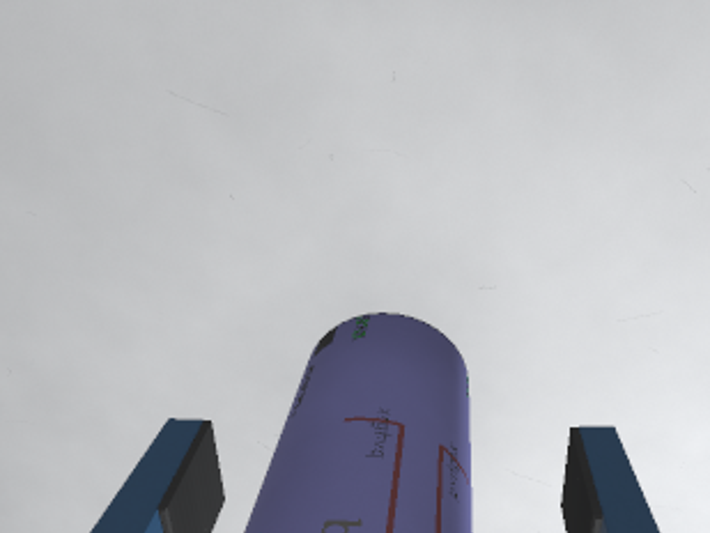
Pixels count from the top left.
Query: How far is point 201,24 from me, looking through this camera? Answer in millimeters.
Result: 212mm.
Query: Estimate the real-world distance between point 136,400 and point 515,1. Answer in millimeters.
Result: 221mm.
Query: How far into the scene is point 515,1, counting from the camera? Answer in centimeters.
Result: 19.2cm.
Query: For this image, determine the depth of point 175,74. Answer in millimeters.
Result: 220mm.
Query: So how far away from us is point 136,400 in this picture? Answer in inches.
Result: 11.3in.
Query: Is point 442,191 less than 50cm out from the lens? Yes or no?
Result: Yes.
